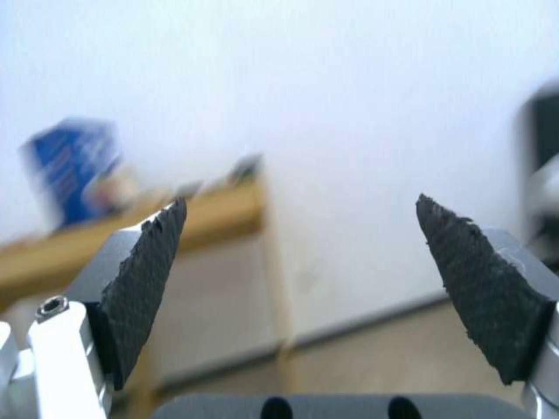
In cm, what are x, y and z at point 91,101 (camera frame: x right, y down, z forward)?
(-96.8, -41.8, 145.4)

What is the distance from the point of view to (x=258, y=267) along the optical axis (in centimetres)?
161.9

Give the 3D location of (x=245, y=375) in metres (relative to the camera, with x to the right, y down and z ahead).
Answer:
(-0.190, 0.677, 1.554)

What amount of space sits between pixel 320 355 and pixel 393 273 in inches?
22.04

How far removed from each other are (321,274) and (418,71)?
3.368 feet

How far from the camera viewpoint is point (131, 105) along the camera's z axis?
1.475 metres

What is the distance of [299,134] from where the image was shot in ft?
5.180

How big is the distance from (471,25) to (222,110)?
4.768ft

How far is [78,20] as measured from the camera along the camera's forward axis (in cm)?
140.8

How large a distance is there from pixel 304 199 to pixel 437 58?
96.5 cm

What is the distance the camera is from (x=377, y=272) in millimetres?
1673

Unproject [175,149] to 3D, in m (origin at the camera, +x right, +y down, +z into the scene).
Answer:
(-0.558, -0.244, 1.520)

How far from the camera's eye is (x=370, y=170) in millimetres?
1633

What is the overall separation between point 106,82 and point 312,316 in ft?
4.769

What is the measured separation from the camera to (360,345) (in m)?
1.561

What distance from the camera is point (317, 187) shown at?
1.612 m

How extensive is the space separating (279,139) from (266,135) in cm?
7.5

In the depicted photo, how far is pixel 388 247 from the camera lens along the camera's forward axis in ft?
5.480
